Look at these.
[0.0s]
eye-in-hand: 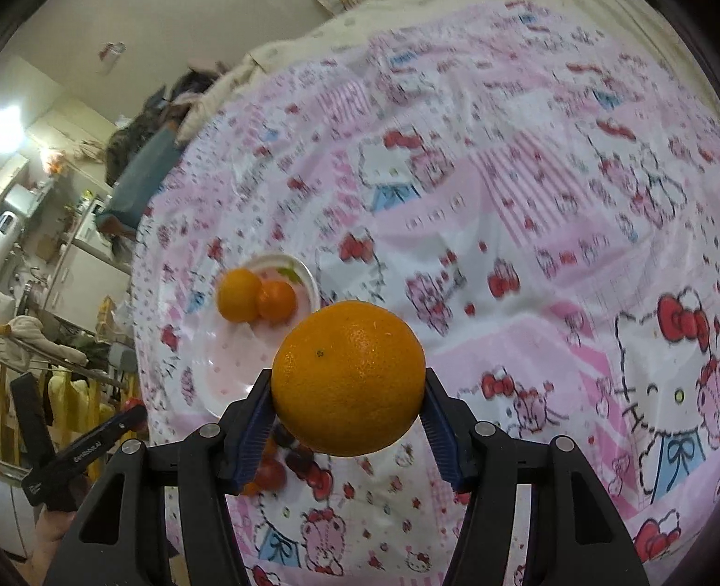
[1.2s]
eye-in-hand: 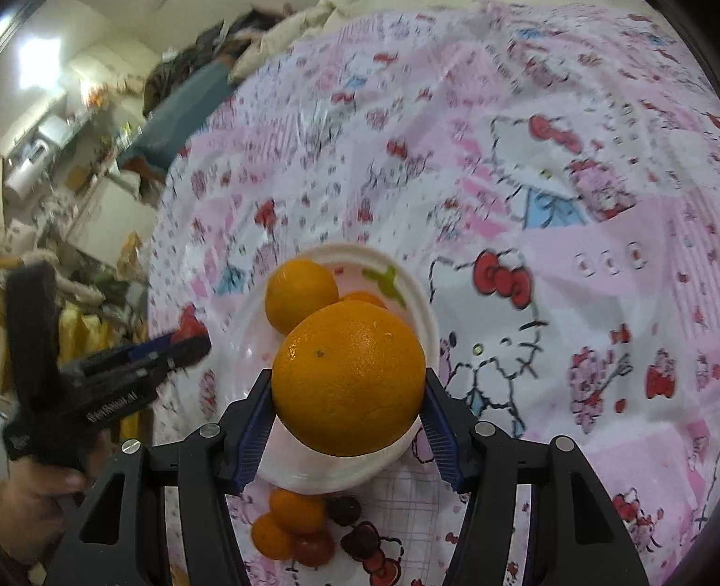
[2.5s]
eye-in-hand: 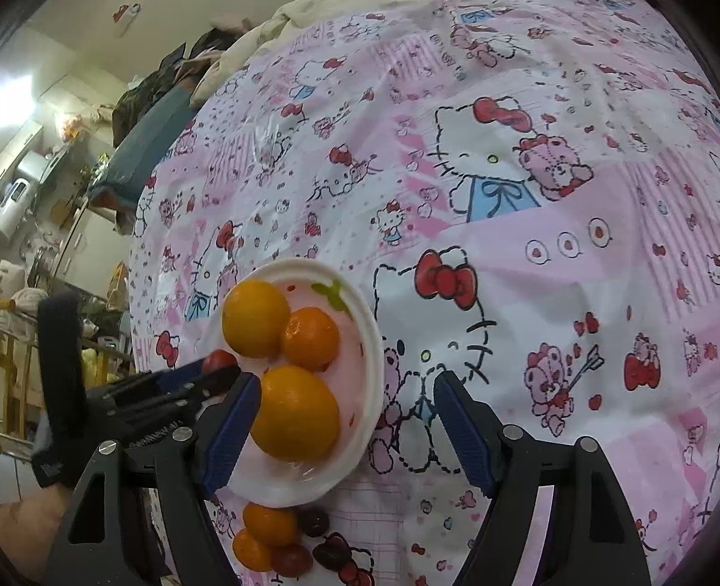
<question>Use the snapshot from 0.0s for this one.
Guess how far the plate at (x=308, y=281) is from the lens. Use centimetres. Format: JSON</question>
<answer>{"estimate_cm": 28.9}</answer>
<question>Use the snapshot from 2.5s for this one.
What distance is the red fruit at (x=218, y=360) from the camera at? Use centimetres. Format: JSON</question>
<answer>{"estimate_cm": 21.0}</answer>
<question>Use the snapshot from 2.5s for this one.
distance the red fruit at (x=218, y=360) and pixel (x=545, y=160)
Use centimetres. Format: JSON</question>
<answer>{"estimate_cm": 29.1}</answer>
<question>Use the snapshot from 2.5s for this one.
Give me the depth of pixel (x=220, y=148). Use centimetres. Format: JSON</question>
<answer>{"estimate_cm": 41.3}</answer>
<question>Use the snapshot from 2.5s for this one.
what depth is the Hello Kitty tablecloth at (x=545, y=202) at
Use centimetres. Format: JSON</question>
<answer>{"estimate_cm": 14.9}</answer>
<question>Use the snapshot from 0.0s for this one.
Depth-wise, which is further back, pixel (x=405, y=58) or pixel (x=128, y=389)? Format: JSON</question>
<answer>{"estimate": "pixel (x=128, y=389)"}</answer>
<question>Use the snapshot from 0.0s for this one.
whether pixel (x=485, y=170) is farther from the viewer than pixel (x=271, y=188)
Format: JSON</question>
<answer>{"estimate": false}</answer>
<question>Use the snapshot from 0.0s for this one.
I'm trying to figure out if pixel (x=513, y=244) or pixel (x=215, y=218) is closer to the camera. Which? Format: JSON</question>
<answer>{"estimate": "pixel (x=513, y=244)"}</answer>
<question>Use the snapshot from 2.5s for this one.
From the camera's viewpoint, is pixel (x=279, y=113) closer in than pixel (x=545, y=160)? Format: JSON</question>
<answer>{"estimate": false}</answer>
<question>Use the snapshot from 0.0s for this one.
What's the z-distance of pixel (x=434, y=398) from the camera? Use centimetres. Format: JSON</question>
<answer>{"estimate_cm": 9.3}</answer>
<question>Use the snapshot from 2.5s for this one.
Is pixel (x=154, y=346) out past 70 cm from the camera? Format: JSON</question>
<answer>{"estimate": false}</answer>
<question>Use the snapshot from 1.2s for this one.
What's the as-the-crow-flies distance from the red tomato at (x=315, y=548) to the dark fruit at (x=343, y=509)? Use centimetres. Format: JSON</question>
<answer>{"estimate_cm": 4.2}</answer>
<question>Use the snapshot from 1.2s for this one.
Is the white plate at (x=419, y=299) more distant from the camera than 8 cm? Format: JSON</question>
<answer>{"estimate": true}</answer>
